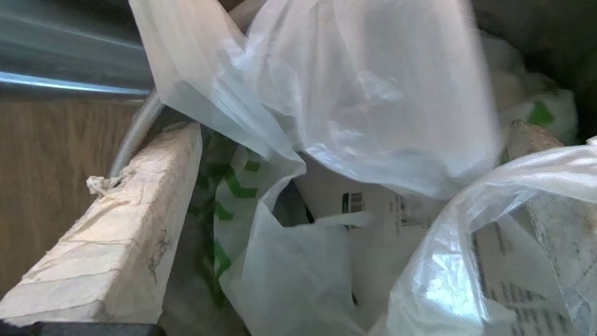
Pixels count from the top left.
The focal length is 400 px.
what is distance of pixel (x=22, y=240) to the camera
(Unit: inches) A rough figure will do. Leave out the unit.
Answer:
21
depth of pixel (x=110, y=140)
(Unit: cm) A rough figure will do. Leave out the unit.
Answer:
47
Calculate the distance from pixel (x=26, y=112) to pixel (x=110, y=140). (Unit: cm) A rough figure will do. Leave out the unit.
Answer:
11
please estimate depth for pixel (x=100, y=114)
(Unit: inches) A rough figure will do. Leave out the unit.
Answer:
18
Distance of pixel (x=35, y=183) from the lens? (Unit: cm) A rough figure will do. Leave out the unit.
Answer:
51
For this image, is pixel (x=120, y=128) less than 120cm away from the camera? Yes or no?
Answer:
Yes.
